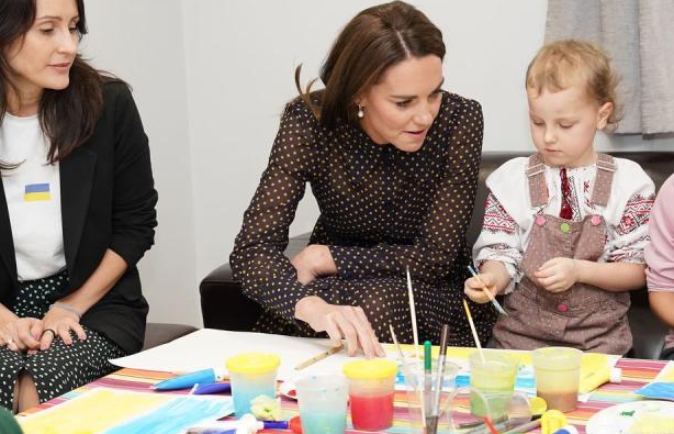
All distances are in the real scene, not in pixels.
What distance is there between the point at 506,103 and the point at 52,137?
1.62 m

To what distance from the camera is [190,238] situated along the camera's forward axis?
395 centimetres

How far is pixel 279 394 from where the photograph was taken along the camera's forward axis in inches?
61.5

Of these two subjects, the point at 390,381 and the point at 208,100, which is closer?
the point at 390,381

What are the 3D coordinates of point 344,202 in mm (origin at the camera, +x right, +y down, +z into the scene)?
(17, -35, 2389)

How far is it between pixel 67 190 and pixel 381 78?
824mm

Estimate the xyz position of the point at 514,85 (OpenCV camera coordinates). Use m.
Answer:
(0.61, -0.45, 3.36)

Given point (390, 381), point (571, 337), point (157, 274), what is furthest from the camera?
point (157, 274)

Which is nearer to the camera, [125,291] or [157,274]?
[125,291]

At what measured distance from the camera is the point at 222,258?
3.96m

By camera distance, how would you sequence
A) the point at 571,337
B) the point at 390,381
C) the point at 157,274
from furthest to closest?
the point at 157,274, the point at 571,337, the point at 390,381

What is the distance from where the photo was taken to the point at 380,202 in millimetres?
2371

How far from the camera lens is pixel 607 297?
226cm

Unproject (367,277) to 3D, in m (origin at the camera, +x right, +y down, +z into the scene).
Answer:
(0.07, 0.14, 2.32)

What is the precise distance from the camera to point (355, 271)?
232 cm

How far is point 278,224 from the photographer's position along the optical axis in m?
2.24

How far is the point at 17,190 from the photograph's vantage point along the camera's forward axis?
239 cm

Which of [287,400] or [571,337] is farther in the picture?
[571,337]

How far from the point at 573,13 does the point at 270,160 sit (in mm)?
1288

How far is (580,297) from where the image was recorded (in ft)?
7.34

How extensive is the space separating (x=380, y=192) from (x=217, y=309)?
2.05 feet

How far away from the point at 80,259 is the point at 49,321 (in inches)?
7.5

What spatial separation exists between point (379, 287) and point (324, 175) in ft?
1.04
